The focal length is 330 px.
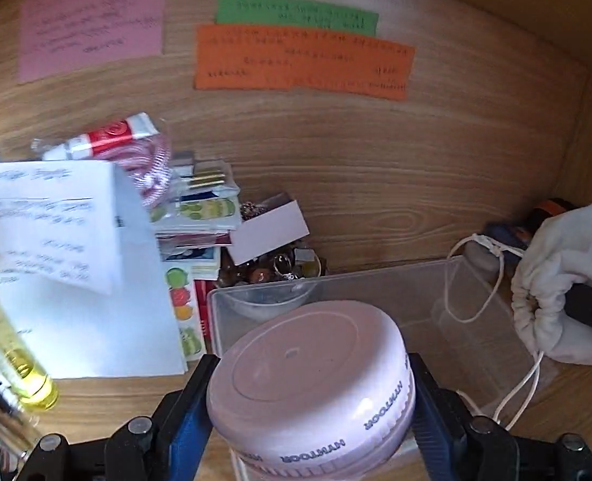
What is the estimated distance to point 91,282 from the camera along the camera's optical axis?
148 mm

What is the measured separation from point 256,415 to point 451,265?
11.87 inches

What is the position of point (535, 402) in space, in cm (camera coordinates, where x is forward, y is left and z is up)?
(24.9, -25.2, -16.3)

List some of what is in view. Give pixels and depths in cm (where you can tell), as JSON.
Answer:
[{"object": "round pale pink case", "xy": [307, 391], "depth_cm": 7.3}, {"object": "clear plastic box", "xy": [367, 294]}]

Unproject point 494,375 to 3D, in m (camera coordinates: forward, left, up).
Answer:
(0.261, -0.194, -0.127)

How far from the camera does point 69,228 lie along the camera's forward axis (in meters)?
0.133

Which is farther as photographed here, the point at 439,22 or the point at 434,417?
the point at 439,22

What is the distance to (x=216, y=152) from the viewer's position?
1.002ft

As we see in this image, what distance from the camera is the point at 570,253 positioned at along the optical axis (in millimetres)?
118

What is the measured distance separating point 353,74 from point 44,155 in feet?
0.903

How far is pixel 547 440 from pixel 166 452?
34.4cm

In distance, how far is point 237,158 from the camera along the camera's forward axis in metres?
0.315

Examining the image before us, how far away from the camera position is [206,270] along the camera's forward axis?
250 mm

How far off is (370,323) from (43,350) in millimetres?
289

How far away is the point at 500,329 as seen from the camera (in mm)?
260

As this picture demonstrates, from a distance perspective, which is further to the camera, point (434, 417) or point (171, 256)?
point (171, 256)

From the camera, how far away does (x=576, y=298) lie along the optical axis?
4.50 inches

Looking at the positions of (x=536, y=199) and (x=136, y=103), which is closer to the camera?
(x=136, y=103)
